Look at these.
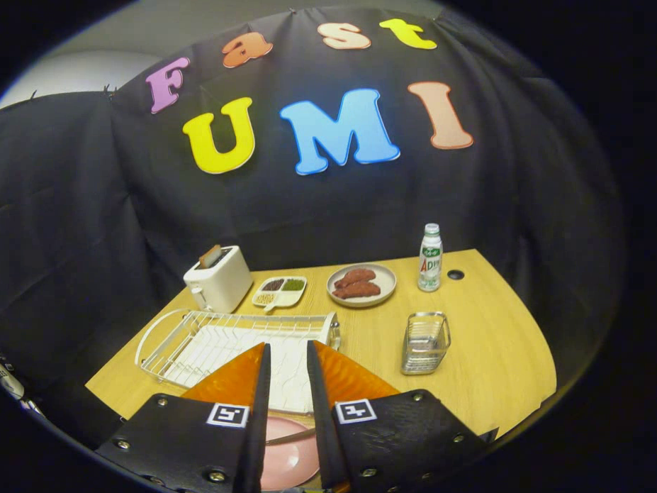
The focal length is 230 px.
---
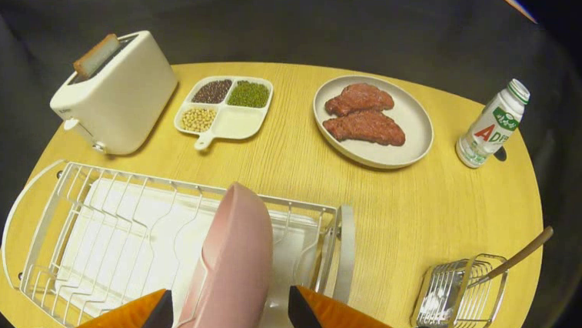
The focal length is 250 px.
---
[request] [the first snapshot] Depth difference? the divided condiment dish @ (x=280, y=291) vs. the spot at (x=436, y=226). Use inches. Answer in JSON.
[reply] {"estimate_in": 6.4}
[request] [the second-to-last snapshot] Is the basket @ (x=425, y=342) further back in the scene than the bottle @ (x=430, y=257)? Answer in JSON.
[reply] {"estimate": false}
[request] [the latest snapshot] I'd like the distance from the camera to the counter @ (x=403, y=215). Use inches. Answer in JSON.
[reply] {"estimate_in": 12.3}
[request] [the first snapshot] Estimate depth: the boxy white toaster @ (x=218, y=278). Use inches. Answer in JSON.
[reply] {"estimate_in": 22.9}
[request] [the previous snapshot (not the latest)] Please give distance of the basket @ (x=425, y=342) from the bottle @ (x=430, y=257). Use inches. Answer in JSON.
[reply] {"estimate_in": 9.4}
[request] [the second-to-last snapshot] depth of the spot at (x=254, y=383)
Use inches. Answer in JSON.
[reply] {"estimate_in": 3.4}
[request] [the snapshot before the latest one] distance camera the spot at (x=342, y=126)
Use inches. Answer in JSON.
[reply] {"estimate_in": 26.1}
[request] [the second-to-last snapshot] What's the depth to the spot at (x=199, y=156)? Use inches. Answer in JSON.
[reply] {"estimate_in": 28.0}
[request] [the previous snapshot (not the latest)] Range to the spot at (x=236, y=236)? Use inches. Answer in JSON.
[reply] {"estimate_in": 33.0}
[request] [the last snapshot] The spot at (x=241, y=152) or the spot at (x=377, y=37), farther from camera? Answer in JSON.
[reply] {"estimate": "spot at (x=377, y=37)"}
